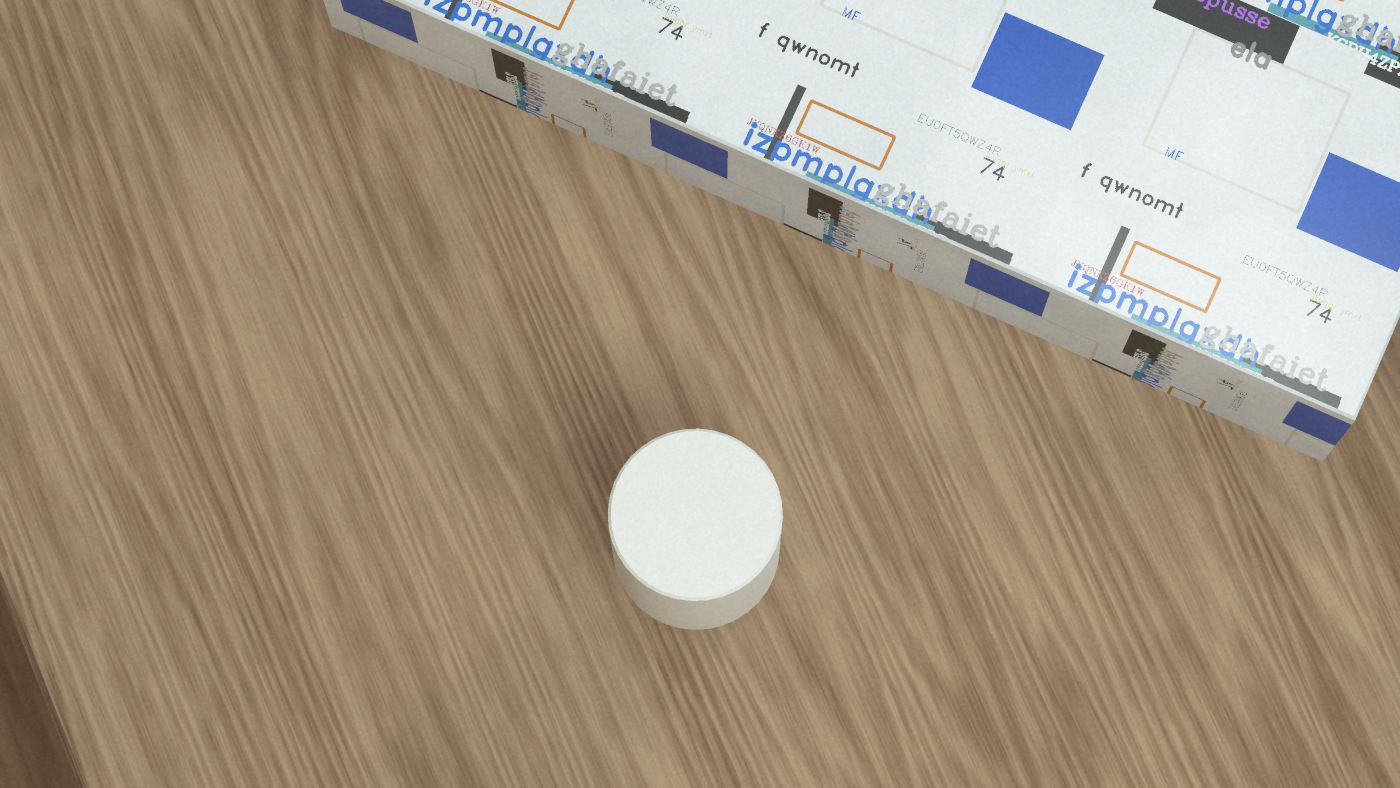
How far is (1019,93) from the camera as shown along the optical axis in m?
1.032

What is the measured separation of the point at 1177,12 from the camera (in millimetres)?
1036

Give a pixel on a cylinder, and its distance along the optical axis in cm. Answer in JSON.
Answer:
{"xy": [695, 528], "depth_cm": 101.4}

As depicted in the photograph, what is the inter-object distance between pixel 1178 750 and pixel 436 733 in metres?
0.197

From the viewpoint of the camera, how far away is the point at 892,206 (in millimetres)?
1026

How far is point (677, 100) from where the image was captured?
40.61 inches

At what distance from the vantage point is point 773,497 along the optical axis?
1.016 m

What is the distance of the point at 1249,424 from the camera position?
106.5 centimetres

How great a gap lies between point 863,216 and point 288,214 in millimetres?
162

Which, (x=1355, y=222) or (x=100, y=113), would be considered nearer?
(x=1355, y=222)

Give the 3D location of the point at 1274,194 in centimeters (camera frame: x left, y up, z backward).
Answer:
(-14.8, 5.1, -102.6)

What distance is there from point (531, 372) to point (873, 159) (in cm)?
11.6

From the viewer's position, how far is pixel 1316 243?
1.023m

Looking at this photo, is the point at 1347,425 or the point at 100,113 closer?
the point at 1347,425

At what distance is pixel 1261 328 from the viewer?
1019 mm

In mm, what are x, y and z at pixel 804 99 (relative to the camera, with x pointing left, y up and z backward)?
(-27, 76, -1032)

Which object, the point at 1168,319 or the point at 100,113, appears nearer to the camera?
the point at 1168,319

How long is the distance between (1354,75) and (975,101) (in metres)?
0.099
